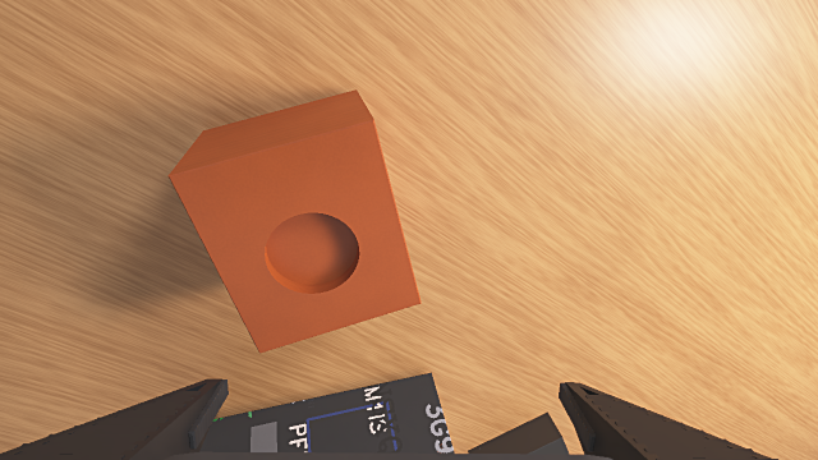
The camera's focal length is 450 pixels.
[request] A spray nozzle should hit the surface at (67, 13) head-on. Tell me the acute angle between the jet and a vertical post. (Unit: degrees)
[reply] 0
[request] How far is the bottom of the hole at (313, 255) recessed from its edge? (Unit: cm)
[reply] 0.7
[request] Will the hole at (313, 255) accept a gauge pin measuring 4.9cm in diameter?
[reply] No
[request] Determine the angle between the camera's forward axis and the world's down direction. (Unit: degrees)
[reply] 29
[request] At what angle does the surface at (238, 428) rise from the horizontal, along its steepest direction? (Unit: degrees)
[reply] 75
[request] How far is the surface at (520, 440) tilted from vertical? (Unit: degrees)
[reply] 0
